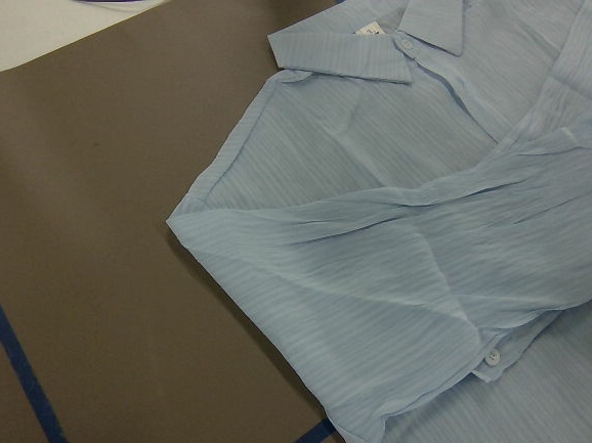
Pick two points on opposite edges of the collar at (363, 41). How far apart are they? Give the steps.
True span ≈ 18.6 cm
Opposite edges: (269, 41), (462, 41)
Span in the image = 462 − 269 = 193 px
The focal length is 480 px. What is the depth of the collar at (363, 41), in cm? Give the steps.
Depth = focal length × true span / span in the image = 480 × 18.6 / 193 = 46.3 cm
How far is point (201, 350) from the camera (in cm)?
32.5
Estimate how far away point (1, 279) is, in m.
0.339
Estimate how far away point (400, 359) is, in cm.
32.5
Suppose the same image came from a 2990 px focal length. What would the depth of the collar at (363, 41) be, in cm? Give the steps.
Depth = focal length × true span / span in the image = 2990 × 18.6 / 193 = 288.2 cm
